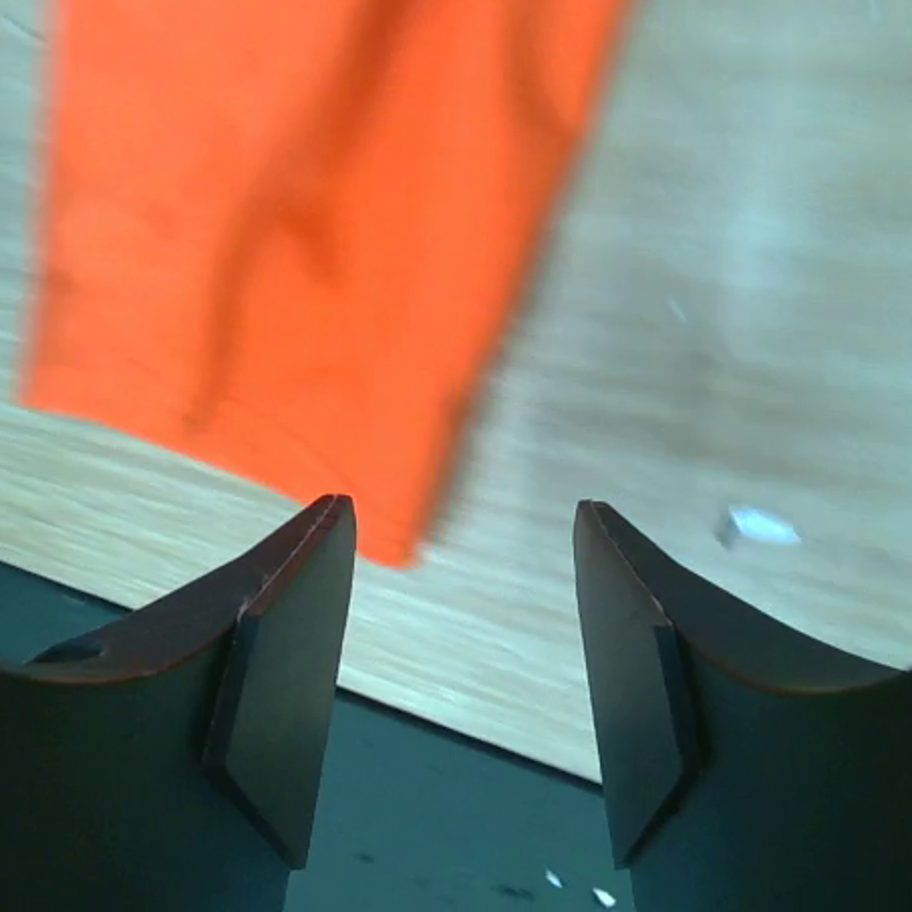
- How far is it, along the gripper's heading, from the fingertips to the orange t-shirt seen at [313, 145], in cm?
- 12.7cm
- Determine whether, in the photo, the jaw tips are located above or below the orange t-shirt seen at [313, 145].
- below
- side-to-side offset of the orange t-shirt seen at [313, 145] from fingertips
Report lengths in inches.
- 1.8in left
